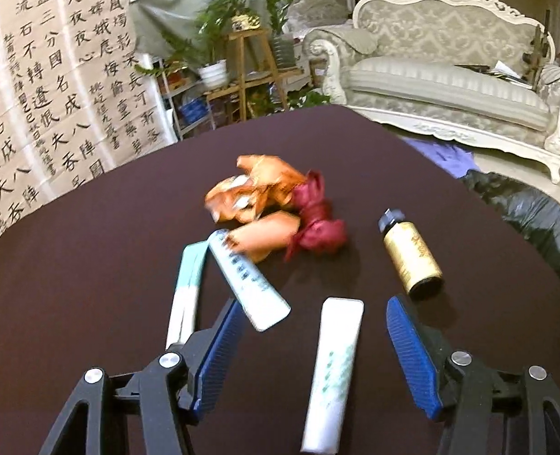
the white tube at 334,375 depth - 13 centimeters.
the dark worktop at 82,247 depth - 27 centimeters.
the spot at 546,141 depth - 99 centimeters.
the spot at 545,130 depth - 96 centimeters.
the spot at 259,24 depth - 119 centimeters.
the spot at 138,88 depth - 102 centimeters.
